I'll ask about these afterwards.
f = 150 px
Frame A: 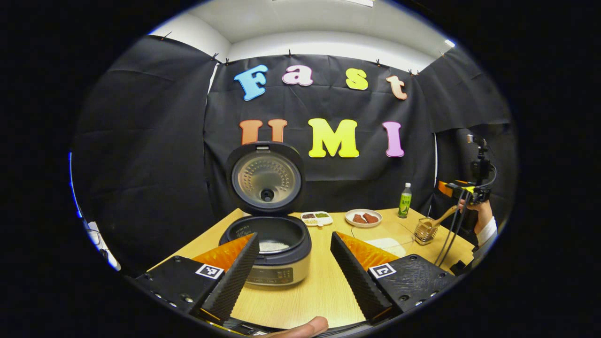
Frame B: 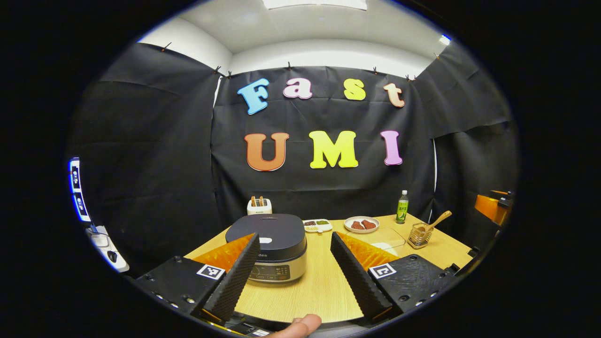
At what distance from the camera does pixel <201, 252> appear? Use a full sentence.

The distance between the lens and pixel <201, 252> is 41.5 centimetres.

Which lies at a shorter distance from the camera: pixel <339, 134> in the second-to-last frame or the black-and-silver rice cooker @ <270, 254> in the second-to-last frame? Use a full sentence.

Between pixel <339, 134> in the second-to-last frame and the black-and-silver rice cooker @ <270, 254> in the second-to-last frame, the lens is nearest to the black-and-silver rice cooker @ <270, 254> in the second-to-last frame.

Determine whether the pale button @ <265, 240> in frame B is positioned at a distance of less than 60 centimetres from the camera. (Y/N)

Y

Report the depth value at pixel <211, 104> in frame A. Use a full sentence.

The scene depth at pixel <211, 104> in frame A is 87.3 centimetres.

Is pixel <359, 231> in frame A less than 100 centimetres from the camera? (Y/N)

Y

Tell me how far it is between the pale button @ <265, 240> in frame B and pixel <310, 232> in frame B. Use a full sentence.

The 3D distance between the pale button @ <265, 240> in frame B and pixel <310, 232> in frame B comes to 46.6 centimetres.

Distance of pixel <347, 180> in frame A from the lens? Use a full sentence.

In camera coordinates, pixel <347, 180> in frame A has a depth of 97.6 centimetres.

